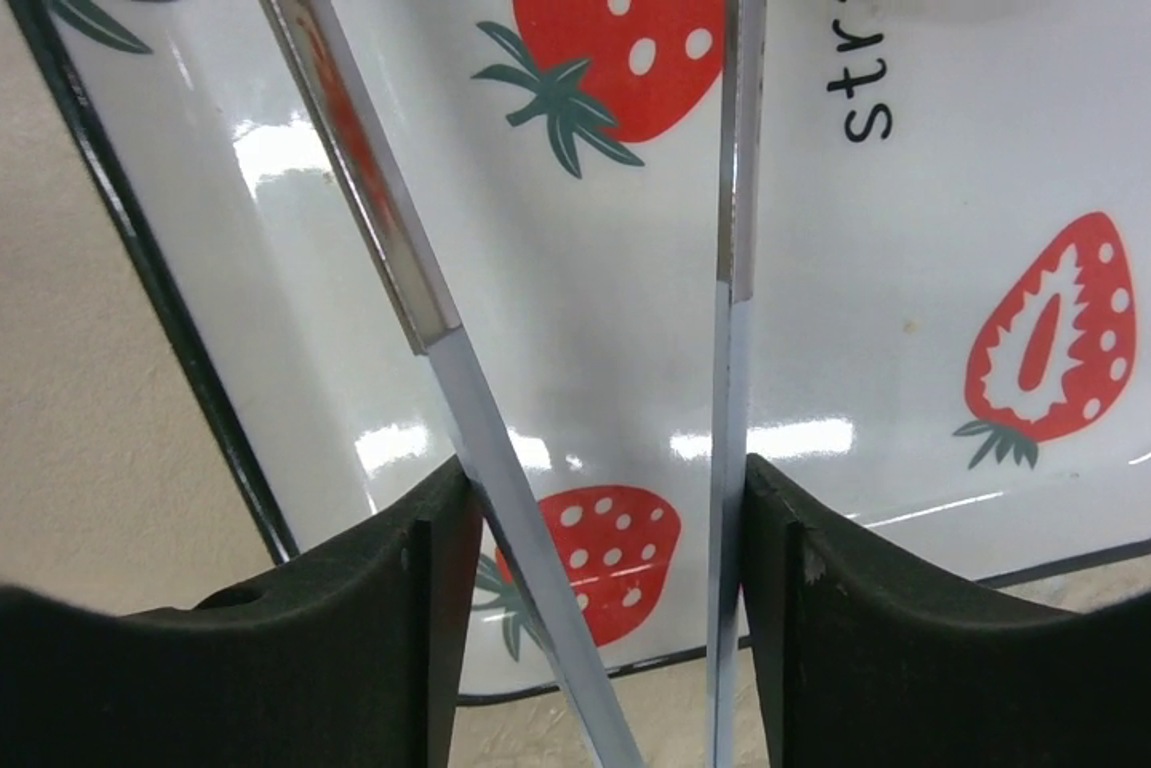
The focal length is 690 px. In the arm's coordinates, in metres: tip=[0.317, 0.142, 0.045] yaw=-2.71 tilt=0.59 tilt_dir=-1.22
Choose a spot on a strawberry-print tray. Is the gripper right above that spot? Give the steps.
Strawberry-print tray: pixel (1015, 344)
Spot straight below the gripper: (605, 419)
Error right in the picture ≈ 0.106 m
Error up in the picture ≈ 0.018 m
Picture right, in the arm's axes = (cos(yaw), sin(yaw)) = (cos(-2.71), sin(-2.71)) = (-0.908, -0.418)
Picture up, in the arm's axes = (-sin(yaw), cos(yaw)) = (0.418, -0.908)
Move = error right × picture right + error up × picture up = 0.106 × (-0.908, -0.418) + 0.018 × (0.418, -0.908) = (-0.089, -0.061) m
Target = tip + move = (0.317, 0.142) + (-0.089, -0.061) = (0.228, 0.081) m
Distance to move = √((-0.089)² + (-0.061)²) = 0.108 m
Lined up (within 0.02 m)? 0.108 ≥ 0.02, so no
